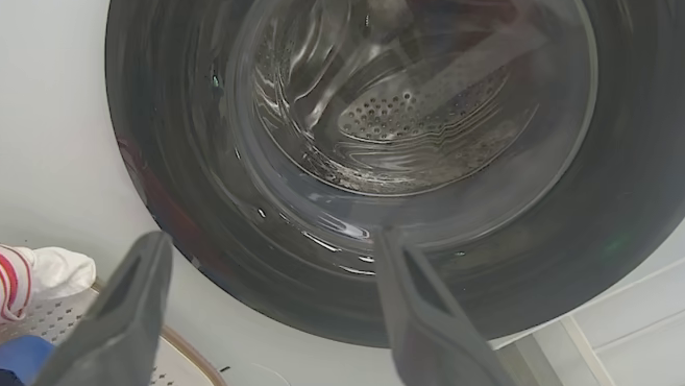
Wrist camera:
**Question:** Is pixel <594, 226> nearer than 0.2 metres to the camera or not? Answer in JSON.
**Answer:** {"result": false}

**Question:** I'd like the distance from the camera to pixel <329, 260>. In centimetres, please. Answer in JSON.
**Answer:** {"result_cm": 51.1}

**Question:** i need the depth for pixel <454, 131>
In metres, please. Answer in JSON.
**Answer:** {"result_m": 0.510}

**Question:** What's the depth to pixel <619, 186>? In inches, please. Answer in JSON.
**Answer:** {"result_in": 17.6}

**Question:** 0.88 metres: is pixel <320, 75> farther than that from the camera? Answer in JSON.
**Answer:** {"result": false}

